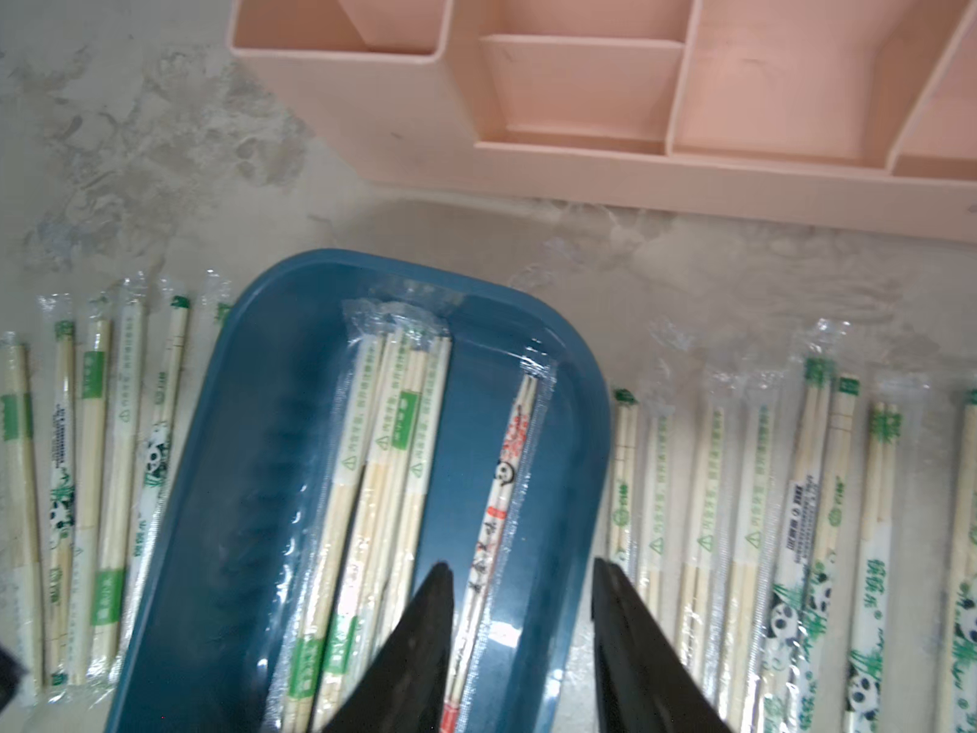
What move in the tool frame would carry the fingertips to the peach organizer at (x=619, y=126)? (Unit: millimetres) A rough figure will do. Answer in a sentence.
The hand-frame displacement from the fingertips to the peach organizer at (x=619, y=126) is 42 millimetres to the right, 94 millimetres up and 152 millimetres forward.

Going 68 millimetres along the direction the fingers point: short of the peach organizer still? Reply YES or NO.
YES

